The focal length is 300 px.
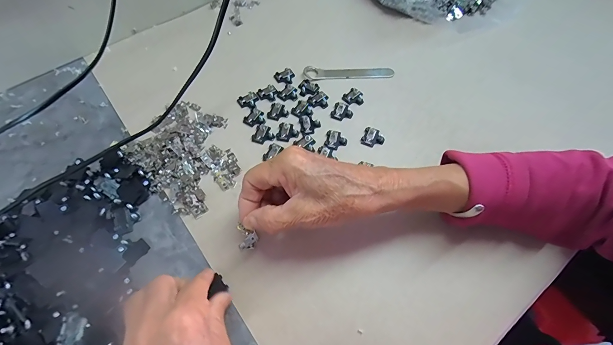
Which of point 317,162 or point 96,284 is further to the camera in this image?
point 96,284

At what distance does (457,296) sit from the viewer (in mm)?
267

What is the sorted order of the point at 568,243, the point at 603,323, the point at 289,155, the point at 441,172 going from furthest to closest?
the point at 603,323 > the point at 568,243 > the point at 441,172 > the point at 289,155

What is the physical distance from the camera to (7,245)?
0.875ft

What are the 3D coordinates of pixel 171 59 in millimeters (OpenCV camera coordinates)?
(-183, -153, 404)

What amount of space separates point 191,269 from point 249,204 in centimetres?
8.9

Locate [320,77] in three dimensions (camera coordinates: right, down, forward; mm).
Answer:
(18, -123, 386)

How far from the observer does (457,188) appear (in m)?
0.24

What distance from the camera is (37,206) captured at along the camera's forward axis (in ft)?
0.95

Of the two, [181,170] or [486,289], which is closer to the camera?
[486,289]

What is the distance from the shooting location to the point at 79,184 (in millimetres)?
305

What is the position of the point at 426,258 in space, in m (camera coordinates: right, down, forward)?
(0.112, 0.080, 0.278)

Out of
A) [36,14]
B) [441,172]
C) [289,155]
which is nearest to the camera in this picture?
[289,155]

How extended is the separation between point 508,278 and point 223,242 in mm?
267

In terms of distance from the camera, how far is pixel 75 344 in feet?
0.75

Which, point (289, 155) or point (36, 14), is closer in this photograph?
point (289, 155)

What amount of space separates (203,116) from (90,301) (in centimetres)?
21.0

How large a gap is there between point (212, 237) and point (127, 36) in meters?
0.34

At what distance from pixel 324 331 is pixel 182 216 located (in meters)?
0.17

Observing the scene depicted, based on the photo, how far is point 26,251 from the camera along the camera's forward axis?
262 mm

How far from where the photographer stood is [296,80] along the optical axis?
0.38 m

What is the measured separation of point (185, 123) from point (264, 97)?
0.322 feet

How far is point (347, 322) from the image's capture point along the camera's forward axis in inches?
9.84
